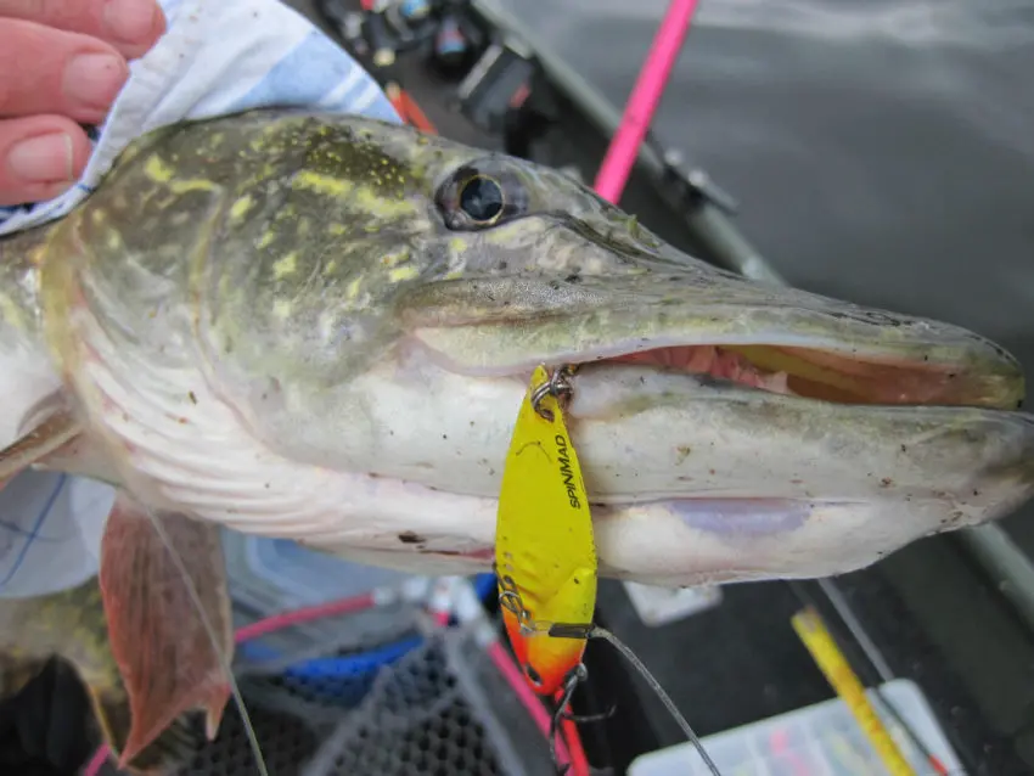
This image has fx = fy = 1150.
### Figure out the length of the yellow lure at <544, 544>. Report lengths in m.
About 0.054 meters

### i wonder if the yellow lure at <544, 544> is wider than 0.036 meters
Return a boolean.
False

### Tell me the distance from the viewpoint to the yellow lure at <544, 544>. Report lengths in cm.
About 19.0 centimeters

